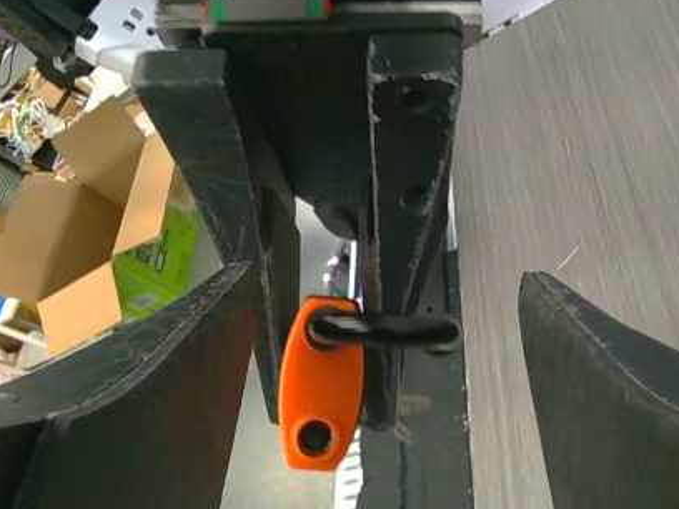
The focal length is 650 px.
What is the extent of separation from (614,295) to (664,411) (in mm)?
424

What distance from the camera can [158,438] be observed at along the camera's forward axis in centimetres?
9.4

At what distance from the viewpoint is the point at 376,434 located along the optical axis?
545 millimetres

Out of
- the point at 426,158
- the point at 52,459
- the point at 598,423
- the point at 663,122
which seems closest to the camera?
the point at 52,459

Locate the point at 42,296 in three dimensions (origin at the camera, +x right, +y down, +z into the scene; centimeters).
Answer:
(-37.3, 5.2, 86.1)

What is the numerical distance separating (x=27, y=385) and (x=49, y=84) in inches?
169.13

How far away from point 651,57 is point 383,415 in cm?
47.4

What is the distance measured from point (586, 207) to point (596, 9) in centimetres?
23.4

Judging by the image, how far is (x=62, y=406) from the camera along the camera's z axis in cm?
7.4

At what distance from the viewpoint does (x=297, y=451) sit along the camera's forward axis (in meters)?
0.161

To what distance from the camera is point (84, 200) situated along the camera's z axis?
0.970 metres

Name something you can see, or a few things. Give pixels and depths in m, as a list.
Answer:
- padlock (320,385): 0.163 m

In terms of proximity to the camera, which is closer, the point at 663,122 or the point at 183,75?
the point at 183,75

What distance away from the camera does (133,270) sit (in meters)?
0.807

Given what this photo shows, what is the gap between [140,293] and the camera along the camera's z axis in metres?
0.832

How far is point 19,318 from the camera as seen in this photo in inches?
112.07

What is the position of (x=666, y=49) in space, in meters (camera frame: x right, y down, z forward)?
(0.282, -0.177, 0.526)

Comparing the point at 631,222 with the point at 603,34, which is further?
the point at 603,34
